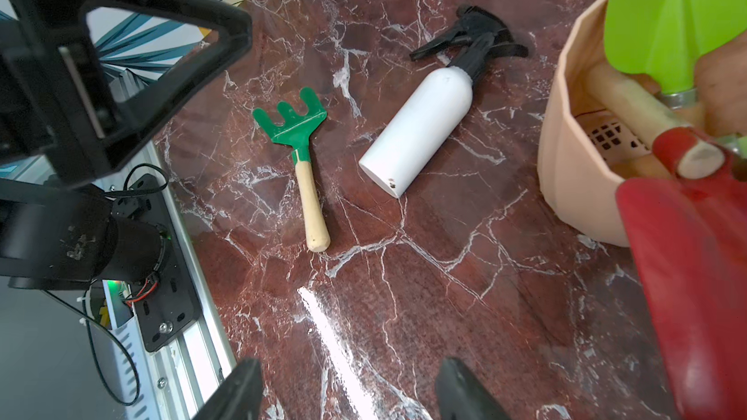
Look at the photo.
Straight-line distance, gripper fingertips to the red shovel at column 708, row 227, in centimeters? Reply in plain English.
The distance separating the red shovel at column 708, row 227 from the fingertips is 14.4 cm.
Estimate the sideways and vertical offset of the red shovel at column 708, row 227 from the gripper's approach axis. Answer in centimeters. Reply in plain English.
The in-plane displacement from the gripper axis to the red shovel at column 708, row 227 amounts to 13.6 cm right and 2.7 cm up.
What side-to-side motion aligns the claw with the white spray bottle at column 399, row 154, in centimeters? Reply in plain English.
Seen from the wrist camera, the white spray bottle at column 399, row 154 is offset from the fingertips by 4.1 cm right.
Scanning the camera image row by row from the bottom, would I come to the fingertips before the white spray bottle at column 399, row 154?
Yes.
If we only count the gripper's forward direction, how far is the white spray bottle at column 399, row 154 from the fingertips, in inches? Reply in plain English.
In the gripper's forward direction, the gap from the tips to the white spray bottle at column 399, row 154 measures 7.2 in.
